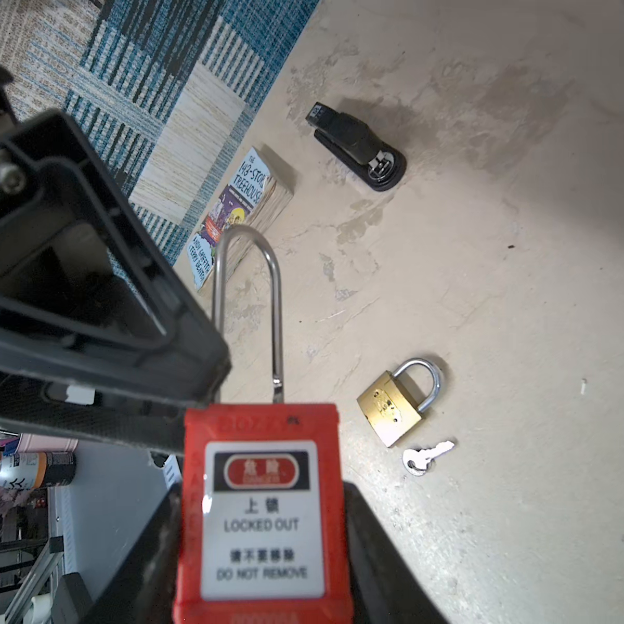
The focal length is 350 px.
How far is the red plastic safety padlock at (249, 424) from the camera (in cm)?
8.6
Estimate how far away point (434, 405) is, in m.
0.289
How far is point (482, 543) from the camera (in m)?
0.246
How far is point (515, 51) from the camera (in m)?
0.308
